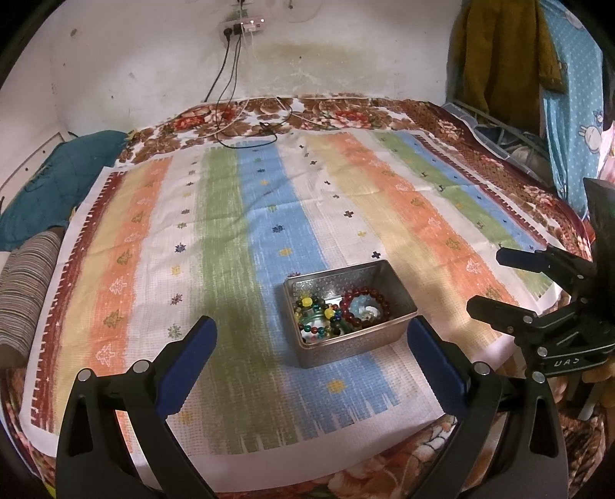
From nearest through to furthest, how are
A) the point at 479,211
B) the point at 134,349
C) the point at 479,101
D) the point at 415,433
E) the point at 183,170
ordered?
the point at 415,433, the point at 134,349, the point at 479,211, the point at 183,170, the point at 479,101

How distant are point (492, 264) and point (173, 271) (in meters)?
0.610

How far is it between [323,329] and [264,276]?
4.89 inches

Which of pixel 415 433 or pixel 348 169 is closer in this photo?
pixel 415 433

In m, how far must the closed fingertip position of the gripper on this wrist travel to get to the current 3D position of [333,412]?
0.165

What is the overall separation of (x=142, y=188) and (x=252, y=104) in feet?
1.976

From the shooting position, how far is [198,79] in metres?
0.710

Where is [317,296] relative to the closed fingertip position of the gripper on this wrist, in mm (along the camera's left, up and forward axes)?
(-8, -24, 189)

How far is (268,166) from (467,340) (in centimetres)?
58.9

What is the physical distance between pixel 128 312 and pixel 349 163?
624mm

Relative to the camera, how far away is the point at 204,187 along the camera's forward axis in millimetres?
516

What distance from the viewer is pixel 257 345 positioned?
27.4 centimetres

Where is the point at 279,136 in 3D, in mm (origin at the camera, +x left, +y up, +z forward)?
(111, 404, 741)

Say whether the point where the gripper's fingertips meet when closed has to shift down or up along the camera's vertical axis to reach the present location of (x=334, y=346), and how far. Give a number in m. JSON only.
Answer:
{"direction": "down", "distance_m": 0.061}

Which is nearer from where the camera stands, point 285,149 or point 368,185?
point 368,185

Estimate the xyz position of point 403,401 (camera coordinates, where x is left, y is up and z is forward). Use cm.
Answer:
(-10.6, -17.2, 21.9)

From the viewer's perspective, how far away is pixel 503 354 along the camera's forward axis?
0.827 feet

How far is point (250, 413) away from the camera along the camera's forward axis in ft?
0.694

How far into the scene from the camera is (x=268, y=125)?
788mm

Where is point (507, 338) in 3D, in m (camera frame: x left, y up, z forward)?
(-0.320, -0.140, 0.269)

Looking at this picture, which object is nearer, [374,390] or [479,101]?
[374,390]

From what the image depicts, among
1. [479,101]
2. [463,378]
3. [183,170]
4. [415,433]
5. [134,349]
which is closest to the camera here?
[463,378]

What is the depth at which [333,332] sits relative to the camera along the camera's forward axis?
0.289 meters

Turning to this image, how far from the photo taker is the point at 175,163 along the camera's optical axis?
1.975 ft

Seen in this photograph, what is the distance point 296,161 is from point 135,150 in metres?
0.656

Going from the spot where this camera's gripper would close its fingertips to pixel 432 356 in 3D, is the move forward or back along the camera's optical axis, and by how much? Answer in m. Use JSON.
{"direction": "back", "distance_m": 0.049}

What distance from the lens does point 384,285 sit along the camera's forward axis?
315 mm
